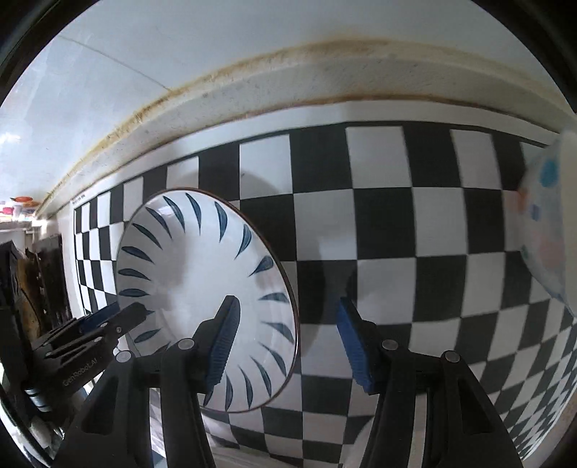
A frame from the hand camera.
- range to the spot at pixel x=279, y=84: 4.5 inches
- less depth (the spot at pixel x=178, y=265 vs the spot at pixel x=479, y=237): the spot at pixel x=479, y=237
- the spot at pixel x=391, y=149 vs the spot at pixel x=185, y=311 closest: the spot at pixel x=391, y=149
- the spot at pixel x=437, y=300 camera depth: 4.8 inches
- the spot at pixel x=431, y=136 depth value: 4.5 inches
